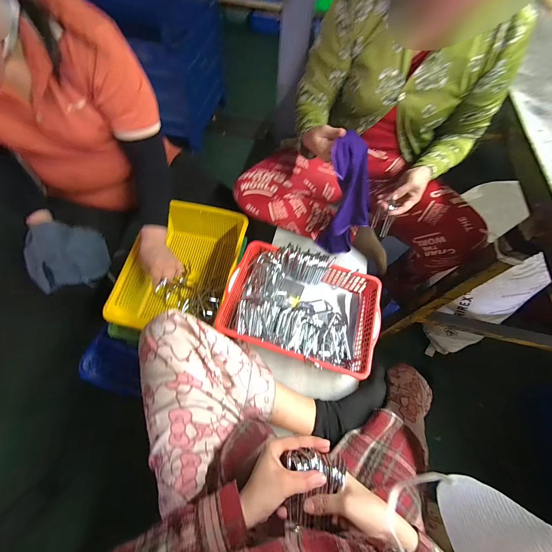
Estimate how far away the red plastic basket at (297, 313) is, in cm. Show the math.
Edges: (227, 282), (380, 332)
Actual size ≈ 41.8 cm
Size in the image = √((380 - 227)² + (332 - 282)²) = 161 px
Focal length ≈ 260 px
Distance = focal length × actual size / size in the image = 260 × 41.8 / 161 = 67.5 cm
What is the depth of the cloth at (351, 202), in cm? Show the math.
Edges: (355, 131), (334, 254)
Actual size ≈ 32.0 cm
Size in the image = √((355 - 334)² + (254 - 131)²) = 125 px
Distance = focal length × actual size / size in the image = 260 × 32.0 / 125 = 66.6 cm
